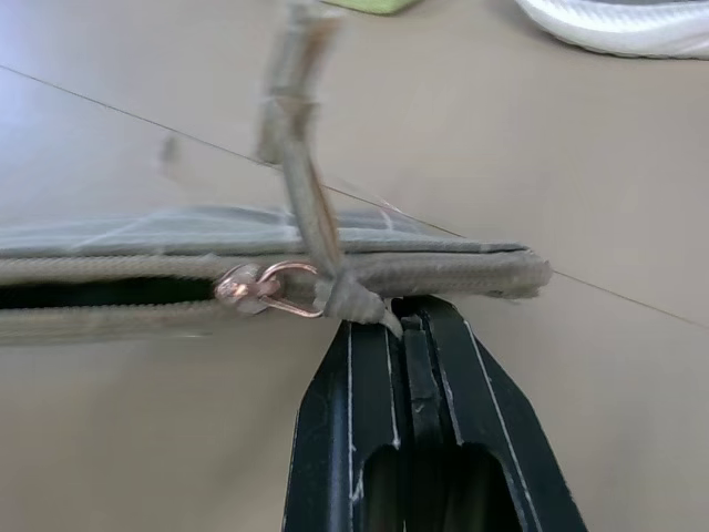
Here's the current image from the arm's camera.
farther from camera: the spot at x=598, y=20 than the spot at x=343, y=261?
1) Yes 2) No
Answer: 1) Yes
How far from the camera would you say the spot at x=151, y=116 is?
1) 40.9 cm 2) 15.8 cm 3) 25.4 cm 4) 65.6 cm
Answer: 3) 25.4 cm
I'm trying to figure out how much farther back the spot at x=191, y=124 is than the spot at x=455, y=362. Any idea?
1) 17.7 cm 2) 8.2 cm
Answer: 1) 17.7 cm
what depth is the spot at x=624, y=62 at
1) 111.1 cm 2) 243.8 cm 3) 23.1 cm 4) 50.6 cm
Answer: 3) 23.1 cm
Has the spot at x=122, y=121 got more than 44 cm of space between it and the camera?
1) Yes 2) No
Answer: 2) No
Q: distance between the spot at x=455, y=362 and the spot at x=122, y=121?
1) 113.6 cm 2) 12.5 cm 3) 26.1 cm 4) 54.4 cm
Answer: 3) 26.1 cm
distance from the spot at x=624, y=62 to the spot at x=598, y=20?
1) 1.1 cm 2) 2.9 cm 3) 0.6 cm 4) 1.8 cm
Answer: 2) 2.9 cm
